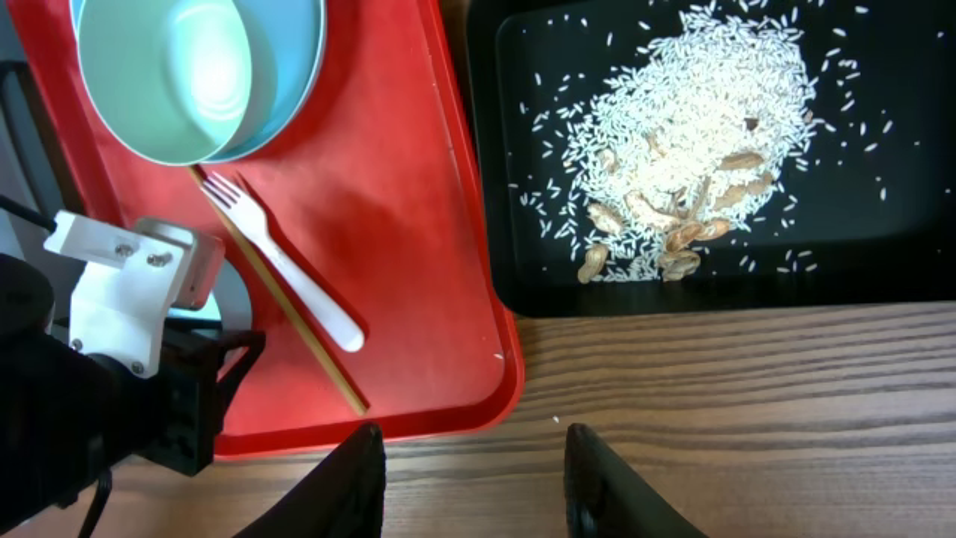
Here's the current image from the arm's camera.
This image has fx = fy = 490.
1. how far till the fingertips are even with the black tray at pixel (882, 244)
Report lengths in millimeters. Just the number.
179
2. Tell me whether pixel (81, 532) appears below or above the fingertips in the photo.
below
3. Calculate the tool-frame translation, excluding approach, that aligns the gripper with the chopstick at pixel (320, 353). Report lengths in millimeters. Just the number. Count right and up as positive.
[-114, -134]
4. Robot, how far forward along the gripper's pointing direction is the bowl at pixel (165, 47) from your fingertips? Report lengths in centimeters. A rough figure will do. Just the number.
29
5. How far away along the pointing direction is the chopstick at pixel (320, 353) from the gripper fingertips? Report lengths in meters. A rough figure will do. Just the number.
0.23
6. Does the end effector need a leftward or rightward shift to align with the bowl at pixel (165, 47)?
left
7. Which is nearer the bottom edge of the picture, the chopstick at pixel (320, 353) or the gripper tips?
the gripper tips
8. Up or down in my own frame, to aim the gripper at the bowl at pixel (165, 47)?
up
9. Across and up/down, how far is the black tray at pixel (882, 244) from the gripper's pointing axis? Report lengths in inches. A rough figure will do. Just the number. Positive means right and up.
[9, -1]
